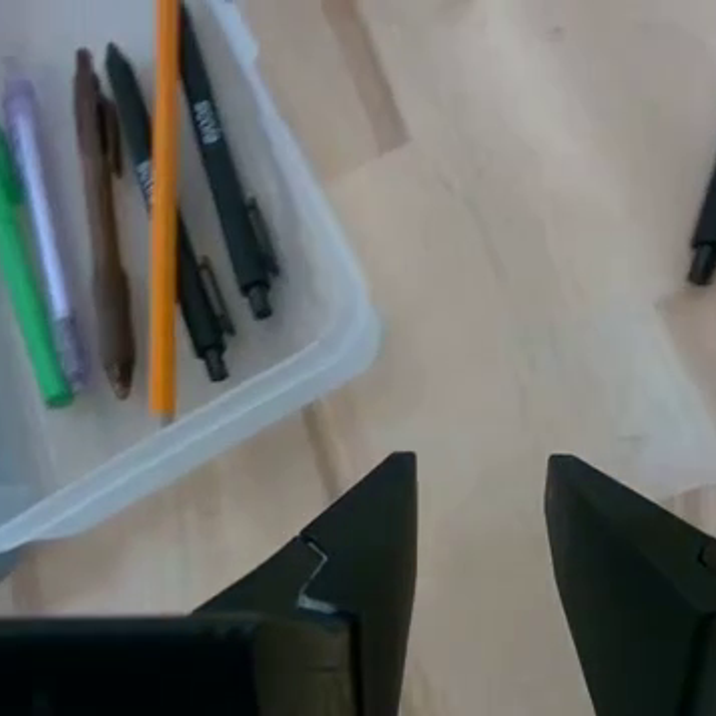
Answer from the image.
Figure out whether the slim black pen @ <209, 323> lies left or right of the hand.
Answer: Left
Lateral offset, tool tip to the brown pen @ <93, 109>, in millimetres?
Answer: Left by 135 mm
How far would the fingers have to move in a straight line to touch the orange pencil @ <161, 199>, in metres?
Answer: 0.164 m
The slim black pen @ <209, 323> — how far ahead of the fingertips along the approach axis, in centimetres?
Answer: 10.7 cm
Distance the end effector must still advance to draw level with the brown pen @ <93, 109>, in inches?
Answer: 6.5 in
